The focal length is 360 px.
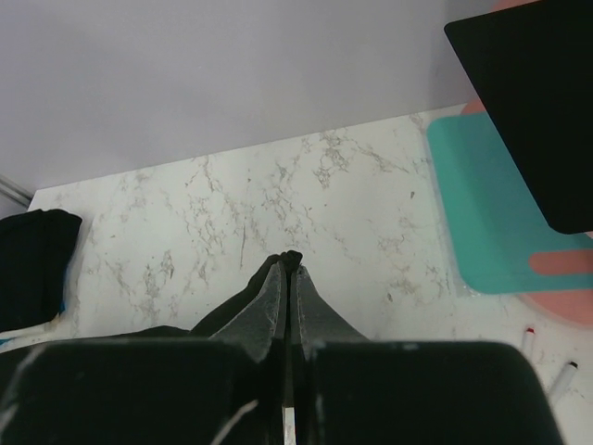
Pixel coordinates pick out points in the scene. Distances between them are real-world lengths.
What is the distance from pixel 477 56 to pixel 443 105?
0.258 meters

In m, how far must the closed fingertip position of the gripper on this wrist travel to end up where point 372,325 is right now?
0.389

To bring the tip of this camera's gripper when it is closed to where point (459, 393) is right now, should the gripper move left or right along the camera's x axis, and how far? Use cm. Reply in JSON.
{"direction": "right", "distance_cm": 1.6}

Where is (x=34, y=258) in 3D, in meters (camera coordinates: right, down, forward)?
(-0.483, 0.065, 0.666)

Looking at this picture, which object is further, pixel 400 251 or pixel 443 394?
pixel 400 251

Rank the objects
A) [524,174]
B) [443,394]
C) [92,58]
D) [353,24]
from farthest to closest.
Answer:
[92,58] → [353,24] → [524,174] → [443,394]

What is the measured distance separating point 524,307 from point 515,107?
25.7 centimetres

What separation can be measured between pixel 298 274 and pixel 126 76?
61.5 cm

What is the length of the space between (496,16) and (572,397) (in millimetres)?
445

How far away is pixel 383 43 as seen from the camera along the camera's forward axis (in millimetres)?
548

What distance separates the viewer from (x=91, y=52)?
567 mm

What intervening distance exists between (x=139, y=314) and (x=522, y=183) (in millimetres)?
636

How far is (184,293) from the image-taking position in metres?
0.618

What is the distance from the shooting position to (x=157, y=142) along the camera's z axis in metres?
0.744

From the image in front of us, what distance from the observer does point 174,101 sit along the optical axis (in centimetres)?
65.2

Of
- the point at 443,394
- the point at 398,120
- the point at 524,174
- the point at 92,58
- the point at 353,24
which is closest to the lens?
the point at 443,394

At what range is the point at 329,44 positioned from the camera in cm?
55.1

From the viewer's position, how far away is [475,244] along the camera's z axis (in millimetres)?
474

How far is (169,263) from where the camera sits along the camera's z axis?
26.01 inches

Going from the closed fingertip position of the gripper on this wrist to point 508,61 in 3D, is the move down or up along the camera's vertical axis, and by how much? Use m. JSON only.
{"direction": "up", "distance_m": 0.194}

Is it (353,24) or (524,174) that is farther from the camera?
(353,24)

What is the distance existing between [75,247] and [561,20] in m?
0.875

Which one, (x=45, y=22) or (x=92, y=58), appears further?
(x=92, y=58)

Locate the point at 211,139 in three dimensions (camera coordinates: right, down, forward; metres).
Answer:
(-0.169, -0.170, 0.736)

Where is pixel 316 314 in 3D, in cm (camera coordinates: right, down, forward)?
(0.6, 2.3, 9.3)

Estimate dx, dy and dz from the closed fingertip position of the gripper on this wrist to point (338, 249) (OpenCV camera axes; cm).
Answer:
(7.1, 2.1, 42.5)

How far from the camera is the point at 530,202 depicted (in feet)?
1.581
